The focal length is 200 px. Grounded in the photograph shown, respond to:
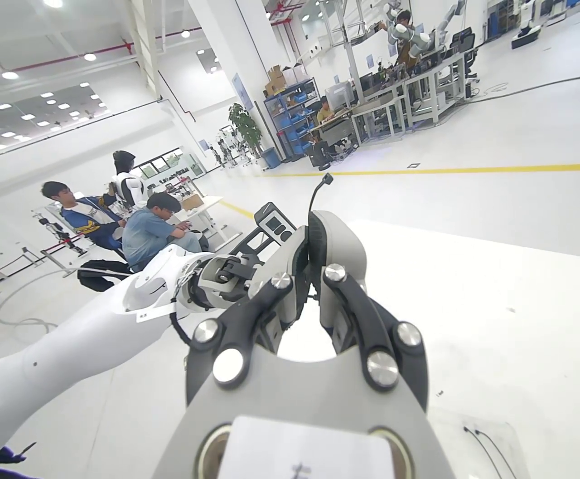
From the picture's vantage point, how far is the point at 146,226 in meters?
1.888

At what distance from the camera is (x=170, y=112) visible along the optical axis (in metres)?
5.981

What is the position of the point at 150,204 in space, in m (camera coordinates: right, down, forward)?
(-1.507, -0.189, 1.933)

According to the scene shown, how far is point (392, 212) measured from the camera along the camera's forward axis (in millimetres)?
1963

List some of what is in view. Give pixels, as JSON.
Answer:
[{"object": "thin black zip tie", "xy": [312, 202]}]

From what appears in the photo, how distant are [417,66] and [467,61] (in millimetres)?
1312

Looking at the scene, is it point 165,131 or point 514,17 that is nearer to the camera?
point 514,17

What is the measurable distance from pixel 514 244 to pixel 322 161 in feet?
10.496

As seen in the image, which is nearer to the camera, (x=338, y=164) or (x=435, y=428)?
(x=435, y=428)

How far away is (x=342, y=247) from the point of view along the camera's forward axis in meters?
0.099

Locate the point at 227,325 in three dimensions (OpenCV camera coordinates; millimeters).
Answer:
(-28, 36, 71)

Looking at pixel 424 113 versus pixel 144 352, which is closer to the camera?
pixel 144 352

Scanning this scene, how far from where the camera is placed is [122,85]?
5.544 m

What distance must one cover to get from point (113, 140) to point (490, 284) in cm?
789.0

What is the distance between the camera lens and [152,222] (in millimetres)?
1901

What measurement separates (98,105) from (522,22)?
10318mm

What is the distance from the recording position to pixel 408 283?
50.6cm

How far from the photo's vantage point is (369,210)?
85.27 inches
